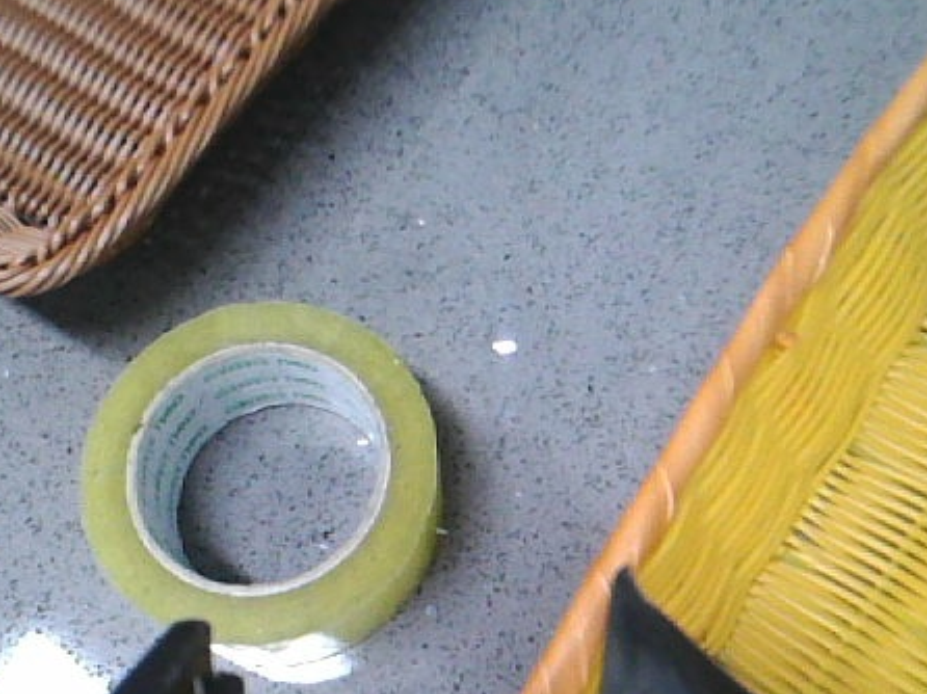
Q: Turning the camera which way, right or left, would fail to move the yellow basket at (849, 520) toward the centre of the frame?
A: left
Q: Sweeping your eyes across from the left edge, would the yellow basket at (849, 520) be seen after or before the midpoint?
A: after
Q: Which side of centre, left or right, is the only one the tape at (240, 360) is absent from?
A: right
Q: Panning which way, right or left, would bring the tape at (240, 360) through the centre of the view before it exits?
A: left
